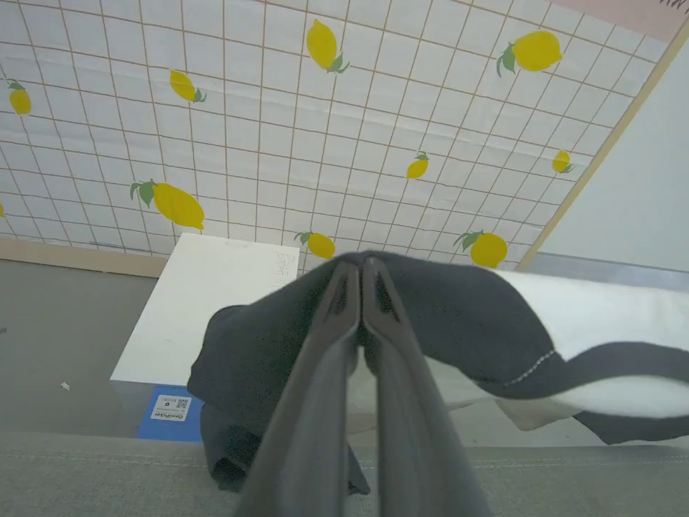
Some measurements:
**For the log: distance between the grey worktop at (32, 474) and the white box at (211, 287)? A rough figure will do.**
Approximately 38cm

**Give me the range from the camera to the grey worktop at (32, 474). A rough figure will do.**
Approximately 21cm

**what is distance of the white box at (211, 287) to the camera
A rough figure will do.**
Approximately 59cm

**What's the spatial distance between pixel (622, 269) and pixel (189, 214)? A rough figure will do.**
Approximately 122cm

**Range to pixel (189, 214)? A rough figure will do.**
Approximately 62cm

